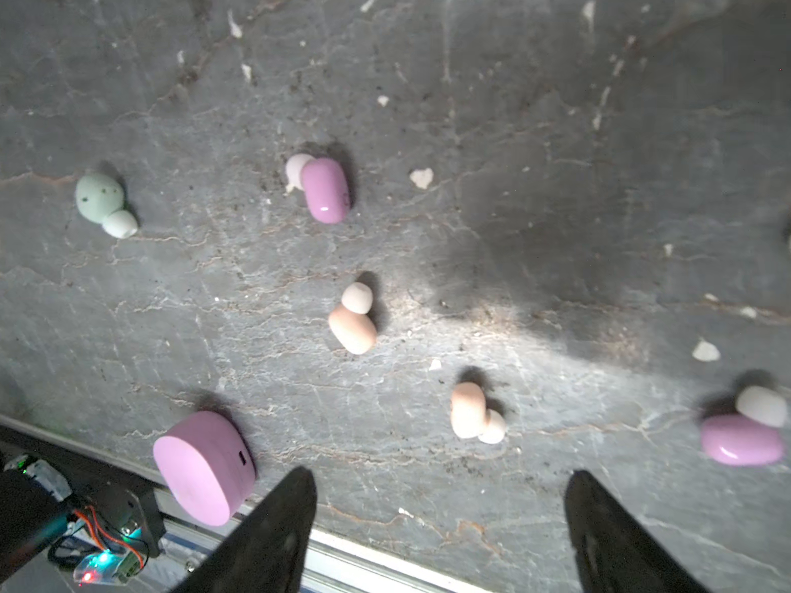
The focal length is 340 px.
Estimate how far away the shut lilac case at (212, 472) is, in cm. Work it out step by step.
Actual size ≈ 5.4 cm
Edge pixels: (178, 424), (238, 508)
Size in pixels = √((238 - 178)² + (508 - 424)²) = 103 px
Depth = focal length × actual size / size in pixels = 340 × 5.4 / 103 = 17.8 cm
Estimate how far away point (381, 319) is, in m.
0.146
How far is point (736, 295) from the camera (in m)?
0.108
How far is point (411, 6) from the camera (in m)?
0.105
